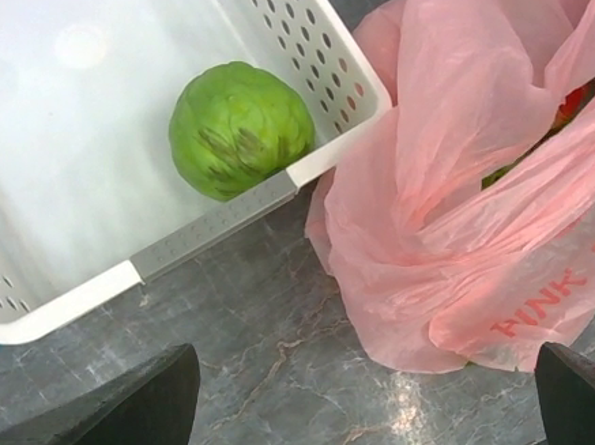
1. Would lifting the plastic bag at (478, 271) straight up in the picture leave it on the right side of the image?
Yes.
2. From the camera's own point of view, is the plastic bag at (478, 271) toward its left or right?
Right.
